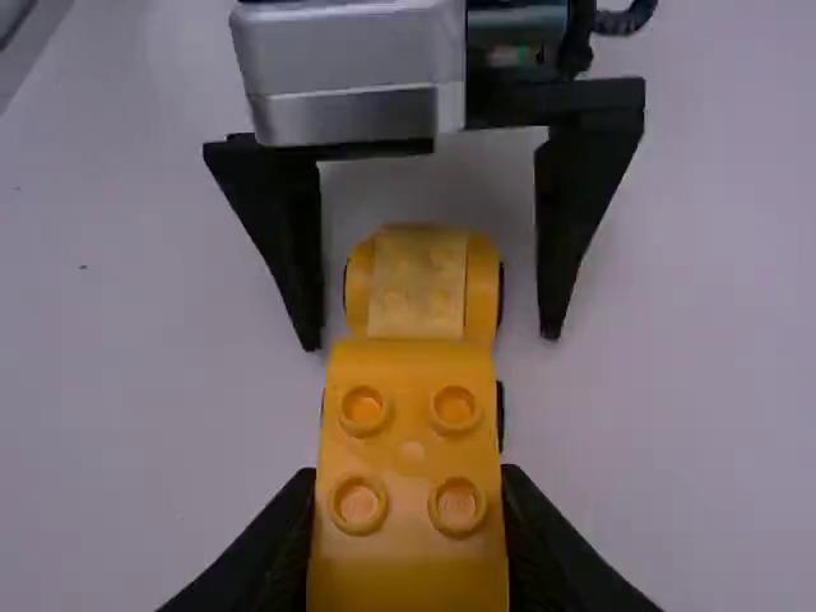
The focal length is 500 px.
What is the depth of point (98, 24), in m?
0.305
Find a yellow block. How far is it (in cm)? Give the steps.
Position in the image: (409, 523)
Opposite edges: (318, 475), (499, 475)
Apparent size = 499 - 318 = 181 px
Real size ≈ 3.1 cm
Distance from the camera = focal length * real size / apparent size = 500 * 3.1 / 181 = 8.6 cm
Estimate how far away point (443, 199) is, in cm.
23.0
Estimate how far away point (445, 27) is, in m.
0.087
